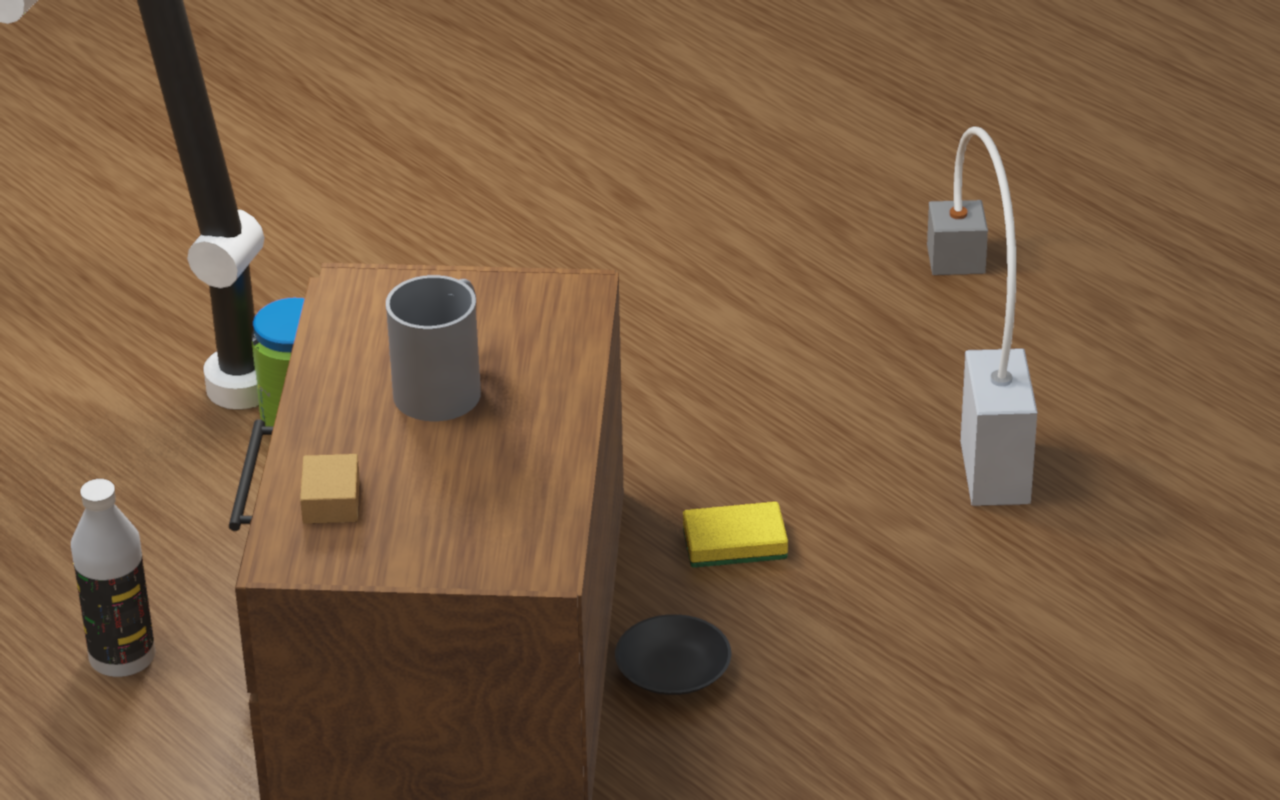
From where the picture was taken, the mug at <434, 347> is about 2.92 m away.
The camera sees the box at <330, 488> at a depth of 2.86 m.
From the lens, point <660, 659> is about 3.12 m away.
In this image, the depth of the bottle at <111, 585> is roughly 3.05 m.
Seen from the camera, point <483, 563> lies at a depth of 2.82 m.
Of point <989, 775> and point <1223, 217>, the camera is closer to point <989, 775>.
